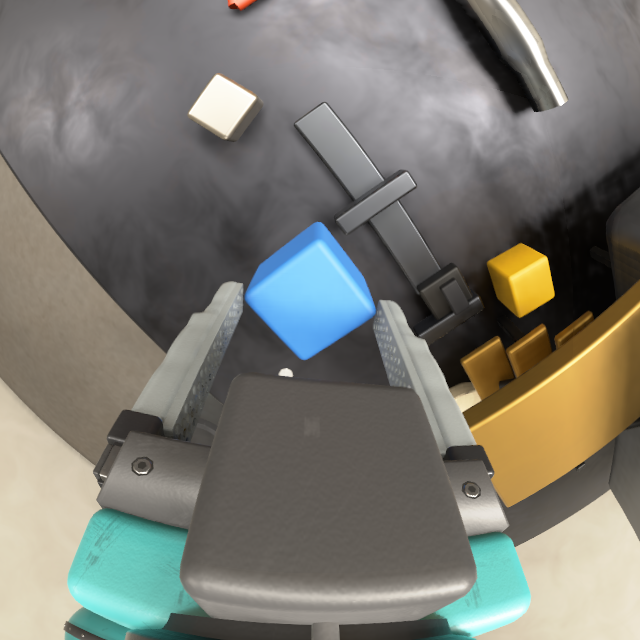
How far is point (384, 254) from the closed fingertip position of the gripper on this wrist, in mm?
157

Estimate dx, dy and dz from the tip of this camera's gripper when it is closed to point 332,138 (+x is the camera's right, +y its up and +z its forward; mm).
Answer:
(16, 143, 71)

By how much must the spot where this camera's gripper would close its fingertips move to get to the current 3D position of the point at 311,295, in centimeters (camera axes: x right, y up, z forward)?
(0.1, 0.4, -1.3)

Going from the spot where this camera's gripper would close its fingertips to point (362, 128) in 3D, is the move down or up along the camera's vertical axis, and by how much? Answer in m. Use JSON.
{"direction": "up", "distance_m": 0.158}

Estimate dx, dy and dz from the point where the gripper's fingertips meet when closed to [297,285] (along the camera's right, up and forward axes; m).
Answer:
(-0.005, 0.009, -0.016)

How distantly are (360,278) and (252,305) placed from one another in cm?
6.3

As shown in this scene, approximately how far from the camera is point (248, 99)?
0.202 m

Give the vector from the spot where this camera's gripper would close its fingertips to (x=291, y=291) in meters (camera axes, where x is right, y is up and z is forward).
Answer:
(-0.008, 0.006, -0.015)

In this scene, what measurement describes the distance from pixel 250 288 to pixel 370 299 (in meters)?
0.061

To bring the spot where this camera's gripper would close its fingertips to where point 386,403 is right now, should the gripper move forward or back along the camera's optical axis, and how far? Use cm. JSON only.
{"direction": "back", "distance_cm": 12.1}

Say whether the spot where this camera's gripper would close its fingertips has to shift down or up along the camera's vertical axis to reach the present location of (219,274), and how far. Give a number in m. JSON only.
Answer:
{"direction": "up", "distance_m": 0.037}

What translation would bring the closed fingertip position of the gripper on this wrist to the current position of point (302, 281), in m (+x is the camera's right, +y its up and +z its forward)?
(-0.003, 0.011, -0.017)

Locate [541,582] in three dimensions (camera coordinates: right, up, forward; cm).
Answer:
(188.0, -222.8, 161.7)

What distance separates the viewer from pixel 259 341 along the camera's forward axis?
34.3 centimetres

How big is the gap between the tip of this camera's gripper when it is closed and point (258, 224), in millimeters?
150

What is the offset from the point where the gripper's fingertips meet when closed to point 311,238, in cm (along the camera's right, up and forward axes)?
(0.1, 3.2, -1.6)

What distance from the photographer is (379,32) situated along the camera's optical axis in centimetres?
19.9

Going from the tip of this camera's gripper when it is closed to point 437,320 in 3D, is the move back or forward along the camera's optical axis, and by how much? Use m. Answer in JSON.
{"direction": "forward", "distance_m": 0.136}

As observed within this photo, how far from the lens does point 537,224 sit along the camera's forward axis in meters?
0.280

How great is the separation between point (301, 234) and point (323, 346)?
2.56 inches
